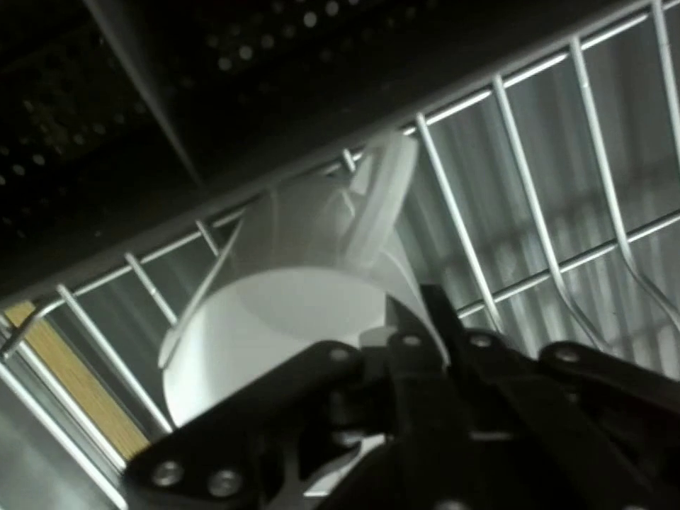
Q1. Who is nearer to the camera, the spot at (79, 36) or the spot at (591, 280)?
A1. The spot at (79, 36)

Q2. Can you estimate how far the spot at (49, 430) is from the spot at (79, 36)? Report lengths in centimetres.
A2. Around 13.8 cm

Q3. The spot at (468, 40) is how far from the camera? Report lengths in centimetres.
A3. Around 11.4 cm

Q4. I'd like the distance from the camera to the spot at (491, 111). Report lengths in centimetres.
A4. Around 20.5 cm

